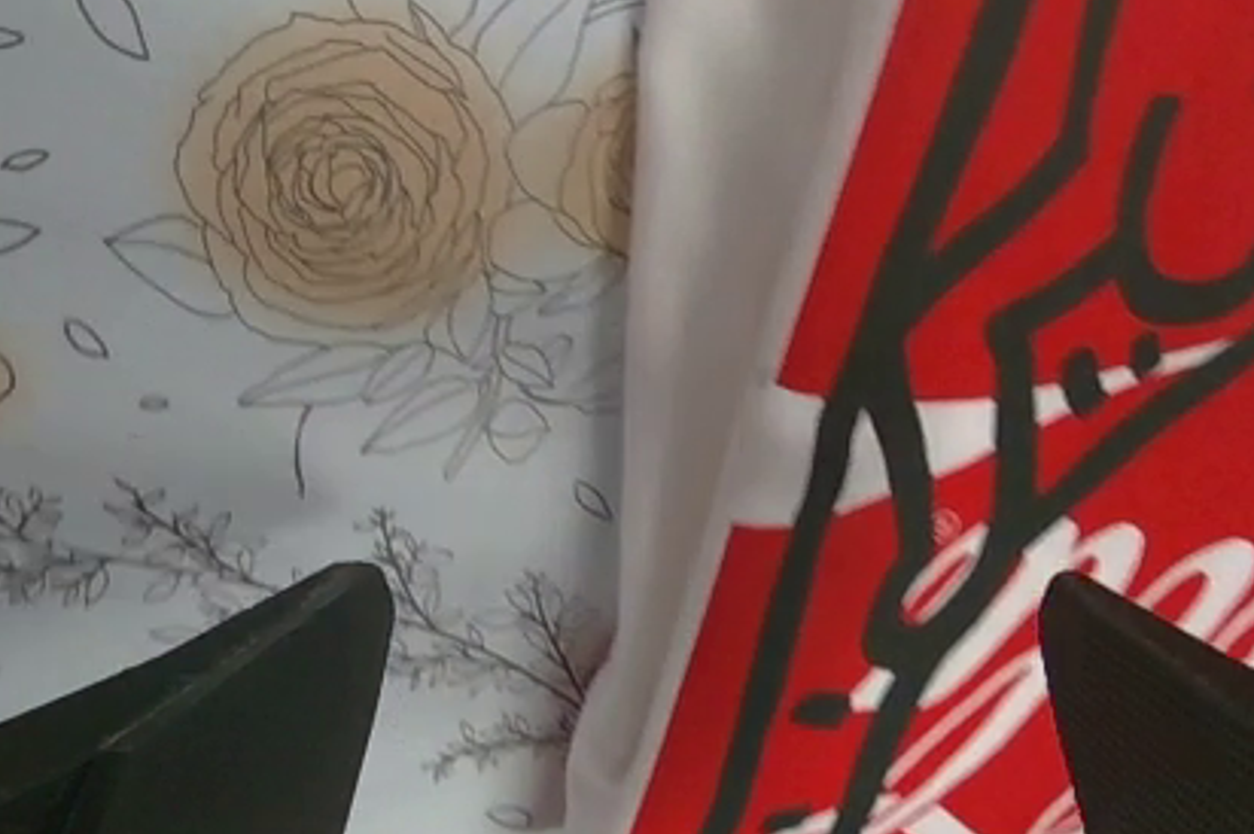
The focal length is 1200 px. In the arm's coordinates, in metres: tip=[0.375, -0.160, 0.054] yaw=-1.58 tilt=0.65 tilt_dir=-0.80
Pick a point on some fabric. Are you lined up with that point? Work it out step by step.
Fabric: at (1249, 278)
Spot straight below the gripper: (611, 498)
Error right in the image ≈ 0.098 m
Error up in the image ≈ 0.026 m
Image right, in the arm's axes = (cos(yaw), sin(yaw)) = (cos(-1.58), sin(-1.58)) = (-0.009, -1.000)
Image up, in the arm's axes = (-sin(yaw), cos(yaw)) = (1.000, -0.009)
Move = error right · image right + error up · image up = 0.098 · (-0.009, -1.000) + 0.026 · (1.000, -0.009) = (0.025, -0.098) m
Target = tip + move = (0.375, -0.160) + (0.025, -0.098) = (0.400, -0.258) m
Distance to move = √(0.025² + (-0.098)²) = 0.101 m
Lined up (within 0.02 m)? 0.101 ≥ 0.02, so no
